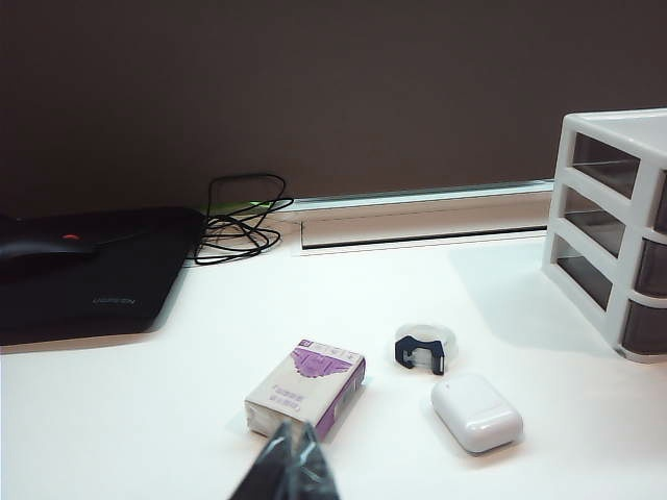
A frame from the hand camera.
camera distance: the purple-and-white box near [305, 386] less than the point at [473, 220]? Answer yes or no. Answer: Yes
What's the distance from my viewpoint to the point at [464, 269]? Answer: ~50.8 centimeters
Which is farther away in this picture, the point at [430, 191] or the earphone case near [476, 410]? Answer: The point at [430, 191]
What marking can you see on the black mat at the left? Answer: There is a small, faint line of light-coloured lettering near its lower right corner.
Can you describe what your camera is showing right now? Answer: I see a white tabletop with a few small objects on it, a black mat and tangled cable to the left, and a white drawer unit to the right.
How far from the camera would you say the point at [370, 306] is? Answer: ~45.1 centimeters
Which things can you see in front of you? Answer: Small carton, tape roll with dark cutter, white earphone case, drawer unit, mouse, black mat, cable
